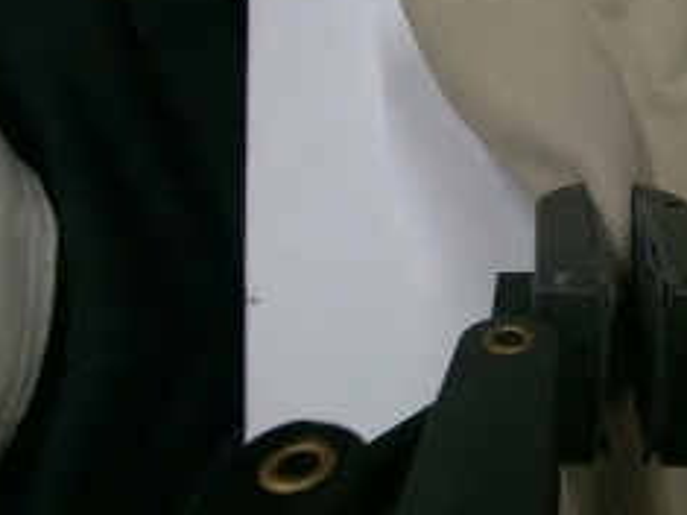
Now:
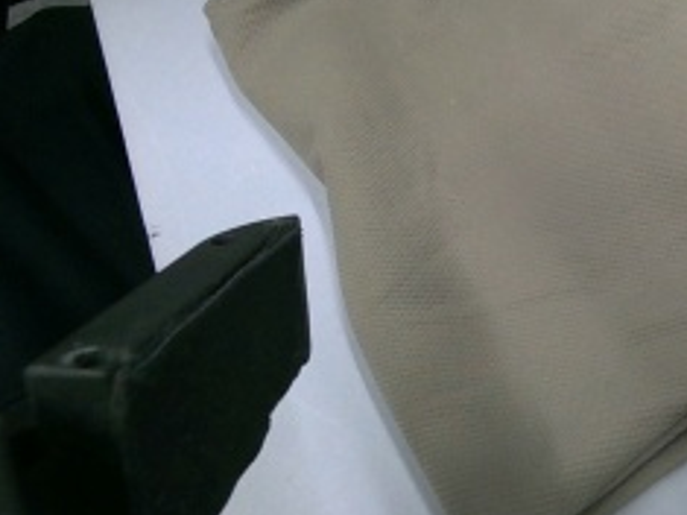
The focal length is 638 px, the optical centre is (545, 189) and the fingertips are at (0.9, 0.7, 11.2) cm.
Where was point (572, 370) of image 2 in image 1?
out of view
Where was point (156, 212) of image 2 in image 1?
[262, 270]
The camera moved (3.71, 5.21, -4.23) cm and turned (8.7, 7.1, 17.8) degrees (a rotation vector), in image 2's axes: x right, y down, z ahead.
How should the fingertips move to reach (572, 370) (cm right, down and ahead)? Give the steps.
In image 1: out of view, so can't triangulate
Depth by eye ~ 13.0 cm
Right of the camera = (x - centre x) * depth / focal length = (572 - 545) * 13.0 / 638 = 0.6 cm
Down from the camera = (y - centre y) * depth / focal length = (370 - 189) * 13.0 / 638 = 3.7 cm
From the fingertips = (right, down, depth) - fingertips = (0.6, 3.7, 13.0) - (0.9, 0.7, 11.2) = (-0.3, 3.0, 1.8) cm
Would the fingertips close on that exact spot? no
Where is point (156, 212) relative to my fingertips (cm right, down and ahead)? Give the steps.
In image 1: (262, 270)
Lens distortion: small
Without the rotation = (262, 270) rotated by (-8.7, -7.1, -17.8) degrees = (207, 485)
Shift in y = 485 - 212 = 273 px
Pixels from centre = 485 - 189 = 296 px
Depth = (focal length * move down - pixels from centre * move ahead) / shift = (638 * 5.21 - 296 * (-4.23)) / 273 = (3323.98 - (-1252.08)) / 273 = 4576.06 / 273 = 16.8 cm
Right of the camera = (x - centre x) * depth / focal length = (156 - 545) * 16.8 / 638 = -10.2 cm
Down from the camera = (y - centre y) * depth / focal length = (212 - 189) * 16.8 / 638 = 0.6 cm
From the fingertips = (right, down, depth) - fingertips = (-10.2, 0.6, 16.8) - (0.9, 0.7, 11.2) = (-11.1, -0.1, 5.6) cm
Would the fingertips close on that exact spot? no
